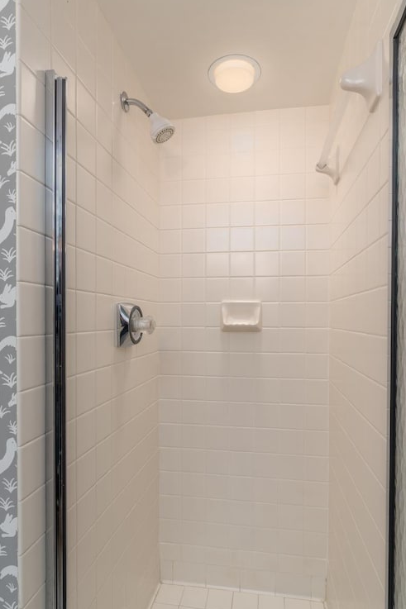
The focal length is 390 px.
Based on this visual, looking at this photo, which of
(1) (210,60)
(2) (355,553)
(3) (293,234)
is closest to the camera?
(2) (355,553)

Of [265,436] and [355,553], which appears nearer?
[355,553]

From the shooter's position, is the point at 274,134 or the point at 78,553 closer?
the point at 78,553

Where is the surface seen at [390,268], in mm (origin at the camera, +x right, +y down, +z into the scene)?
(444, -83, 935)

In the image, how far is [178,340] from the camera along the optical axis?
1.90 meters

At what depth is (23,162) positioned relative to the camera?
857 mm

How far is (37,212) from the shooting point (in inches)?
35.7

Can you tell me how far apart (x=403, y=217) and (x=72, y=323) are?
864 mm

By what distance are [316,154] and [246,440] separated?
1378 mm

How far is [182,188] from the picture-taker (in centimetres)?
193

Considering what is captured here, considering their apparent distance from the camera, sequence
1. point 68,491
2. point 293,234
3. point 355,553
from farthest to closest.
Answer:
point 293,234 > point 355,553 > point 68,491

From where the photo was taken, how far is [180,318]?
6.23ft

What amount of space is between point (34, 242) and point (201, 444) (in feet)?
4.35

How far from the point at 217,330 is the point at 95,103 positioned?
106 centimetres

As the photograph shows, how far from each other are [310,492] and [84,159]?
1.66 metres

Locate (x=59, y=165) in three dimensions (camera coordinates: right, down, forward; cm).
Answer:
(-34, -33, 94)

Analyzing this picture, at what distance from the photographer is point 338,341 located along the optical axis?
5.17 ft

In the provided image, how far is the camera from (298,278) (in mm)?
1826

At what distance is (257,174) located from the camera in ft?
6.15

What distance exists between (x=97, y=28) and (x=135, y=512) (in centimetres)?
174

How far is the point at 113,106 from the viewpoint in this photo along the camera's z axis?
140 centimetres

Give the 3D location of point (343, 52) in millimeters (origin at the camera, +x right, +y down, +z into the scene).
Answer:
(518, -928, 1491)

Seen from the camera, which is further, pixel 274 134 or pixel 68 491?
pixel 274 134
